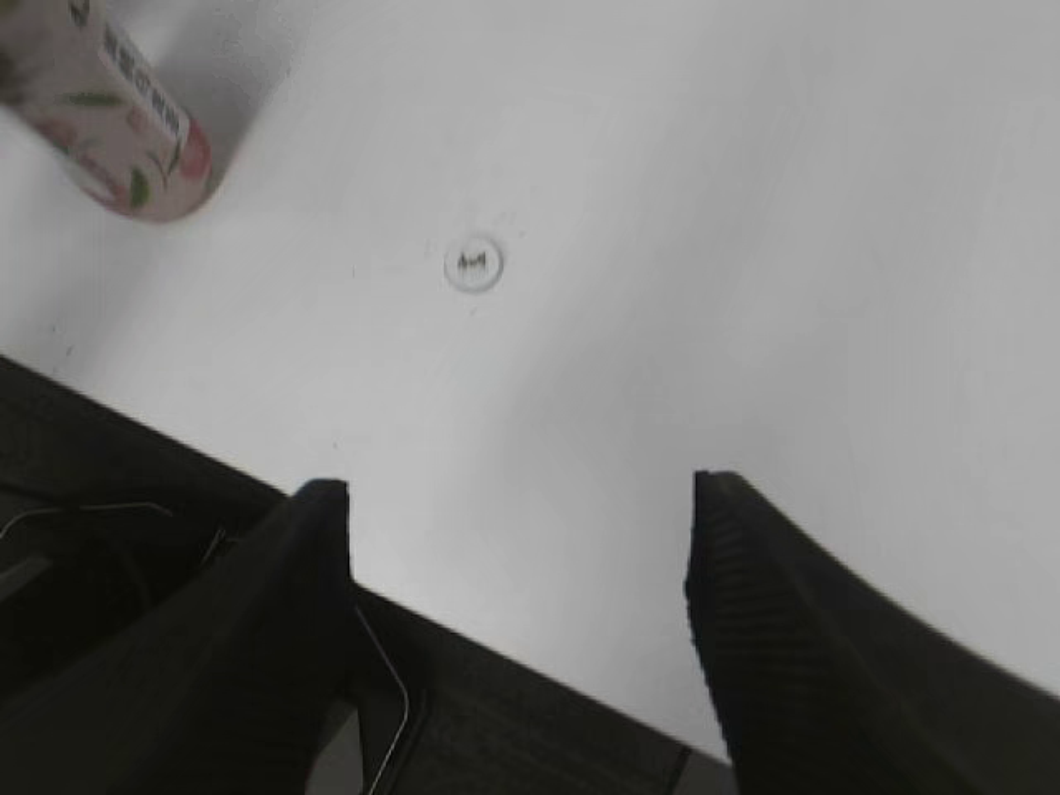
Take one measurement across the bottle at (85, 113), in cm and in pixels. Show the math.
Real size ≈ 5.0 cm
Opposite edges: (48, 142), (148, 66)
Size in pixels = √((148 − 48)² + (142 − 66)²) = 126 px
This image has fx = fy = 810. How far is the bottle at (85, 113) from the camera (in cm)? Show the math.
Depth = focal length × real size ÷ size in pixels = 810 × 5.0 ÷ 126 = 32.1 cm
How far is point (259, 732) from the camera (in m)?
0.081
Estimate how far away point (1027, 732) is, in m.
0.062
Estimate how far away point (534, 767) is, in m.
1.007
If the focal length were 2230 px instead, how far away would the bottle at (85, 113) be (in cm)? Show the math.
Depth = focal length × real size ÷ size in pixels = 2230 × 5.0 ÷ 126 = 88.5 cm
